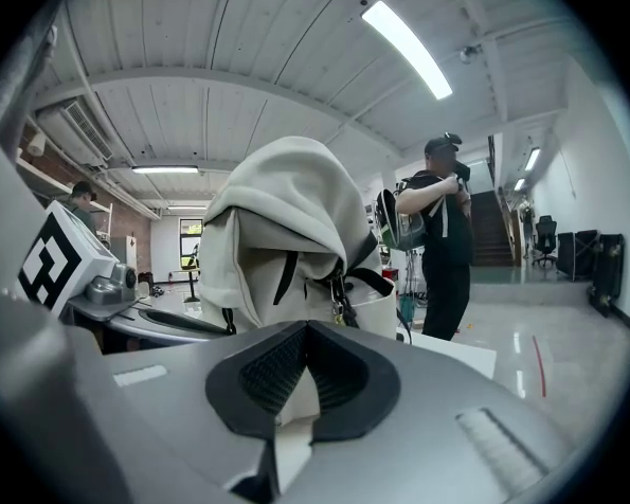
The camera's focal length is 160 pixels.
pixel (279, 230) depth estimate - 0.15 metres
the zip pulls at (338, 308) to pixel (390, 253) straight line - 3.37 metres
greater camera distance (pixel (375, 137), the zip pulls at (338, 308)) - Pixel (375, 137)
